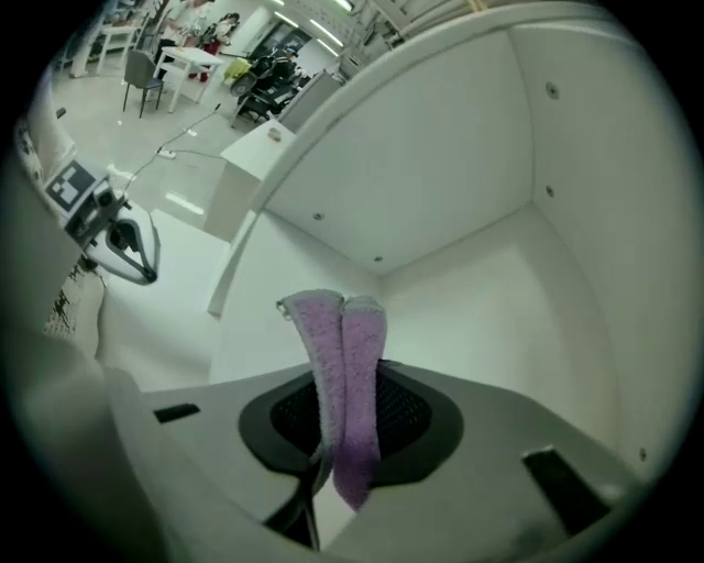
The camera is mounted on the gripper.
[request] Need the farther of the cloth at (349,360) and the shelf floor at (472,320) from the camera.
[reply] The shelf floor.
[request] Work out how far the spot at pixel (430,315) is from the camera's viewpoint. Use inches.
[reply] 9.6in.
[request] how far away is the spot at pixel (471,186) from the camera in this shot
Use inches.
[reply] 6.4in.
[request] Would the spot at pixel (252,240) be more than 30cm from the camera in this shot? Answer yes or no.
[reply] No.
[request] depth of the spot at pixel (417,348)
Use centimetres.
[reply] 24.0cm.
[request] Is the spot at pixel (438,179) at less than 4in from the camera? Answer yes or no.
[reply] No.
